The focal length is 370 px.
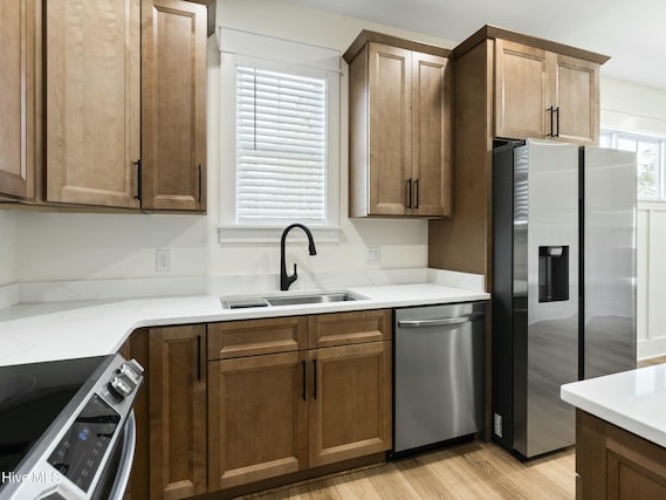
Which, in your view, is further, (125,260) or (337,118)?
(337,118)

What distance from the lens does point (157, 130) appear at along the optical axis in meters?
1.82

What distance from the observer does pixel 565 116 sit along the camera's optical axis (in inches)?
97.6

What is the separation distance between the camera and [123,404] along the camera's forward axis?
95 centimetres

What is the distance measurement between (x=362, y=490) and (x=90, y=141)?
6.80ft

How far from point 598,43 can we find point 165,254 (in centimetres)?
358

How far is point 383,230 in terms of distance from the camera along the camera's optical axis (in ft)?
9.01

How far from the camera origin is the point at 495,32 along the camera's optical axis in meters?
2.25

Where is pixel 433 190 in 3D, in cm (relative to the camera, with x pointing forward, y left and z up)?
(250, -67, 40)

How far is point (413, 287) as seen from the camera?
8.42ft

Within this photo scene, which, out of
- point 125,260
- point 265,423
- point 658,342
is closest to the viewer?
point 265,423

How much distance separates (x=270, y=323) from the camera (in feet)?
5.85

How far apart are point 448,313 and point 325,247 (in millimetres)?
912

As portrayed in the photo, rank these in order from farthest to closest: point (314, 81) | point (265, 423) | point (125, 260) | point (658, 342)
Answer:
point (658, 342)
point (314, 81)
point (125, 260)
point (265, 423)

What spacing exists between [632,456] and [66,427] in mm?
1108

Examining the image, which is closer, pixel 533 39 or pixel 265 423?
pixel 265 423

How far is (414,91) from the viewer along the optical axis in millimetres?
2426

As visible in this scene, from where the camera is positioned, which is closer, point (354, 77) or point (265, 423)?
point (265, 423)

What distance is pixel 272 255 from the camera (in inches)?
95.7

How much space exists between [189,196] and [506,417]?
2172 mm

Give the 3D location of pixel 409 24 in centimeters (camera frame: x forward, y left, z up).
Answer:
(269, -55, 162)

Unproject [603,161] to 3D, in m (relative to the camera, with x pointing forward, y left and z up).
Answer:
(2.26, -1.63, 0.54)

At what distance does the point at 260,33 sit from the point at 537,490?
302 centimetres
